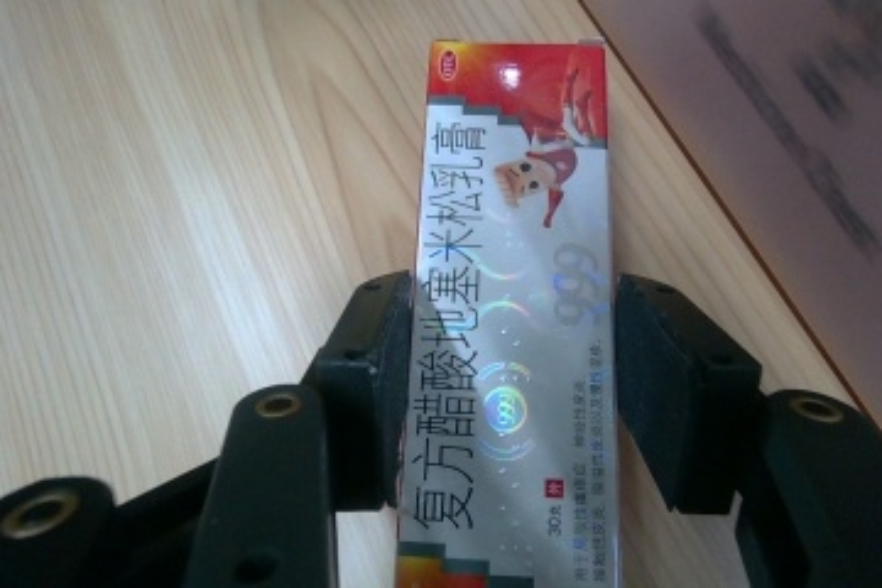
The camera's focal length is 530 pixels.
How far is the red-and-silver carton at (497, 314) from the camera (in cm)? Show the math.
Real span: about 3.4 cm
Endpoints: (412, 314), (613, 314)
Span in the image = 613 - 412 = 201 px
Depth = focal length * real span / span in the image = 530 * 3.4 / 201 = 9.0 cm
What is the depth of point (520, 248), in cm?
9.2
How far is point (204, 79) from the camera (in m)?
0.146
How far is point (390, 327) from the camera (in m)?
0.079
